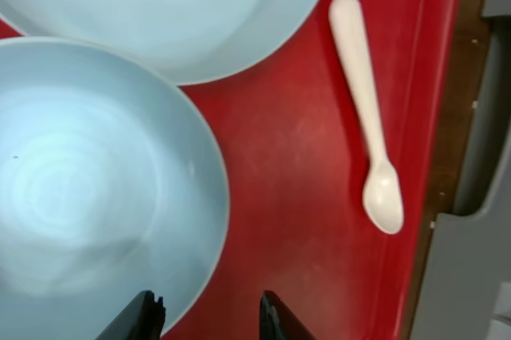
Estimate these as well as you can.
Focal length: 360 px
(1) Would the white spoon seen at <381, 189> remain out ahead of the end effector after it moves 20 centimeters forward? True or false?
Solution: false
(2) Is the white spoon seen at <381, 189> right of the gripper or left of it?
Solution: right
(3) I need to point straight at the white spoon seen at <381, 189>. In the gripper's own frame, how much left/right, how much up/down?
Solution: 11.5 centimeters right and 3.6 centimeters down
